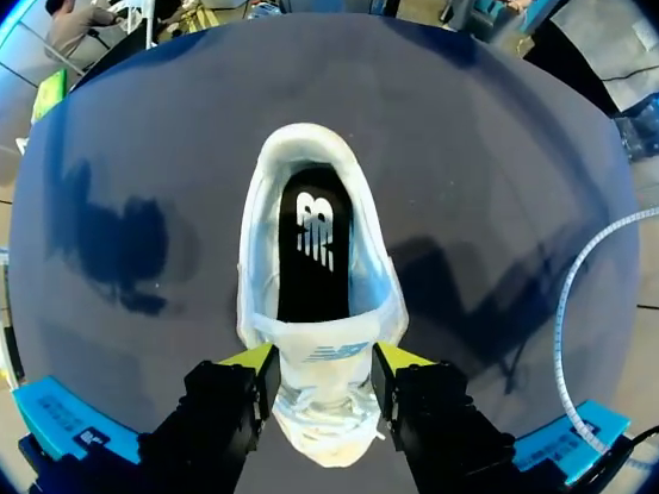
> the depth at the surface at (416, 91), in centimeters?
24.6 cm.
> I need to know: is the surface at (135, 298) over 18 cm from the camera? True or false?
True.
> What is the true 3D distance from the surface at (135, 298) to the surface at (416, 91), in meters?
0.417 m.
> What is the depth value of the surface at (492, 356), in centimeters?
22.8 cm.
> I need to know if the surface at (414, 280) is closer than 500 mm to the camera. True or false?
True.
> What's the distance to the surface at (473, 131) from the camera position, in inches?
9.6 in.
